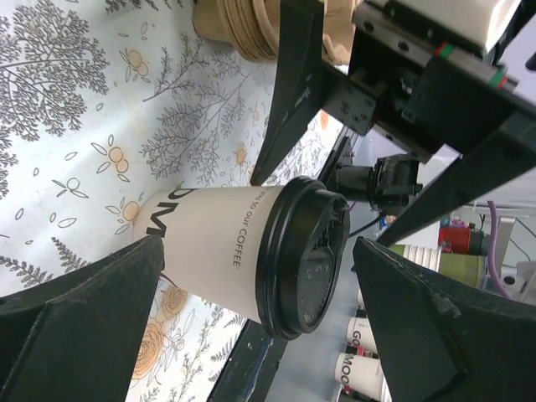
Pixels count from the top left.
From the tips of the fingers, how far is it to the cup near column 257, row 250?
About 0.8 centimeters
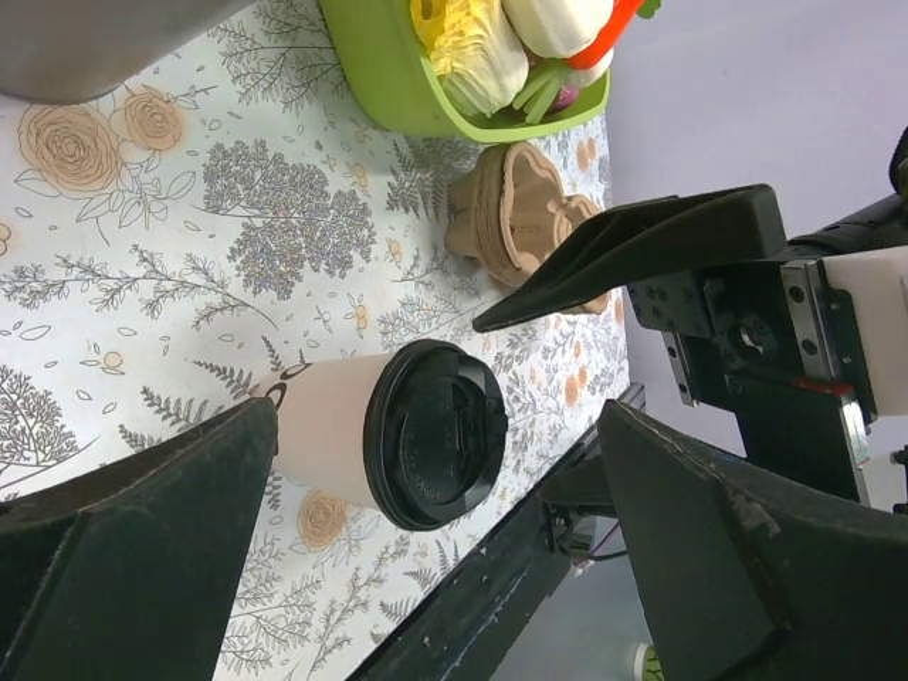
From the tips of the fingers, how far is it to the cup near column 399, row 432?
About 8.7 centimeters
